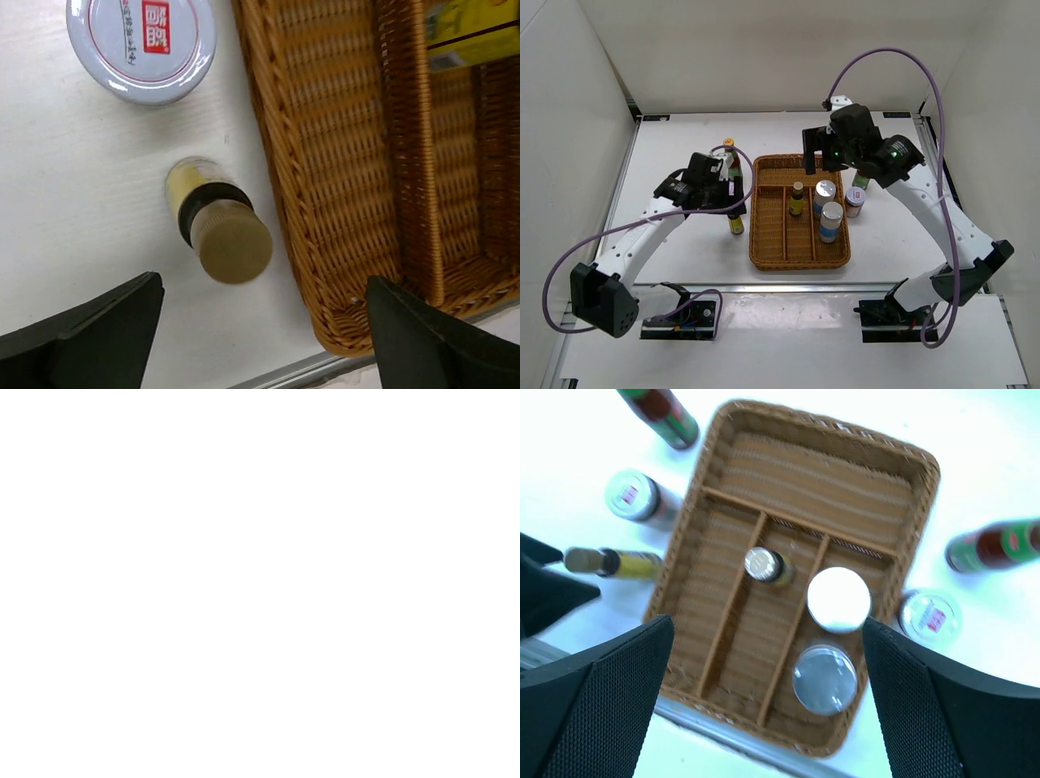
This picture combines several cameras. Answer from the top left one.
Input: Is the gripper currently to the right of the white-lidded jar at (142,41), so that it must move left? True or false?
Output: true
Input: How far forward of the tool tip is the white-lidded jar at (142,41), along the tool axis?
Output: 88 millimetres
